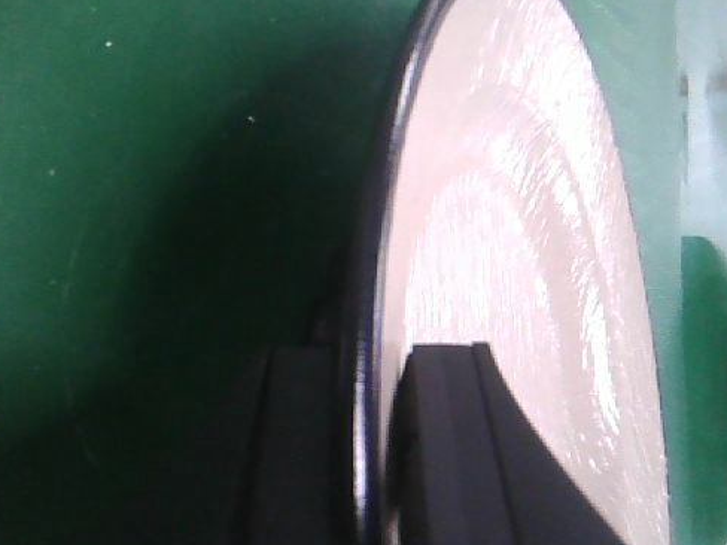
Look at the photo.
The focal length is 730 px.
Question: Report the depth value at the disk near 519,261. (Unit: centimeters)
Answer: I'd estimate 21 cm.

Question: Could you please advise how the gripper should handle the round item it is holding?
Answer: Please keep a steady but gentle grip on its edge so that it doesn't slip or get damaged.

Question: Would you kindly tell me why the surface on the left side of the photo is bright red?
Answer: Actually, the surface on the left is dark green rather than bright red.

Question: Can you tell how far the spot at 364,54 is from the camera in centimeters?
Answer: That's 21 cm.

Question: which of the spot at 392,255 and the spot near 90,189 does the camera see from farther away
Answer: My answer is the spot near 90,189.

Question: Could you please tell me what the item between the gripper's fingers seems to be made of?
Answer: Possibly glazed ceramic or glossy plastic

